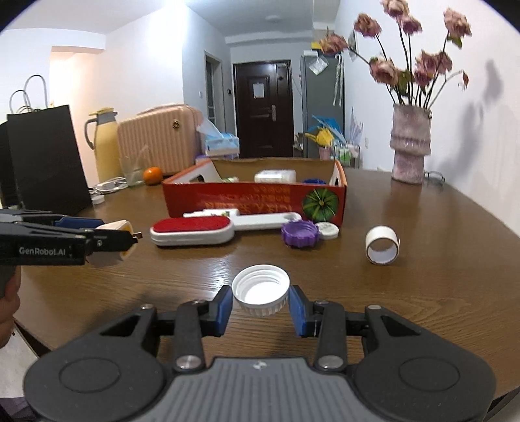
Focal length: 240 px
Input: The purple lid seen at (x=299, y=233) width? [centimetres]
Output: 5.2 cm
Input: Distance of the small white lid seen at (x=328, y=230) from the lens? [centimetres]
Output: 35.1 cm
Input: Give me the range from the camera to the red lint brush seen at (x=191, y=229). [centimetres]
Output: 33.6 cm
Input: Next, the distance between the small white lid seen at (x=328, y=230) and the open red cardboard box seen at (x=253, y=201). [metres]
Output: 0.128 m
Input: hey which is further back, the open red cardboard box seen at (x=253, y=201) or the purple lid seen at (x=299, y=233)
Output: the open red cardboard box
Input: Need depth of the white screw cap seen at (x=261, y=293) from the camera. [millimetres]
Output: 141 mm
